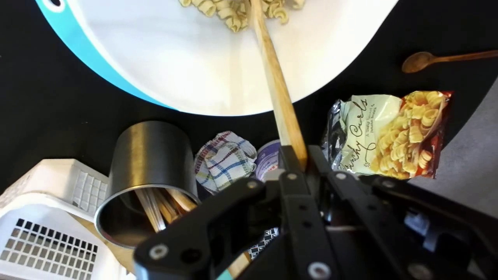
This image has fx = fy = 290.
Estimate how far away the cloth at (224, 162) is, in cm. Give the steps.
Actual size ≈ 13.2 cm
Opposite edges: (202, 185), (246, 140)
Apparent size = √((246 - 202)² + (185 - 140)²) = 63 px
Depth = focal length · actual size / apparent size = 290 · 13.2 / 63 = 60.8 cm
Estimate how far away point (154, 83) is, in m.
0.280
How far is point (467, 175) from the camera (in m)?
2.269
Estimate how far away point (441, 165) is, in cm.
212.0
